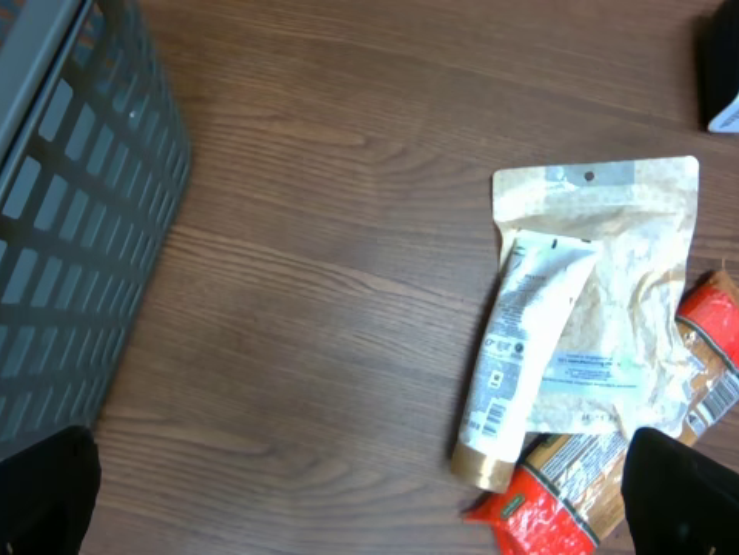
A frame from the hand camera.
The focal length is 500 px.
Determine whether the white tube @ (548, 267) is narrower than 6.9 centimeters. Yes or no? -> Yes
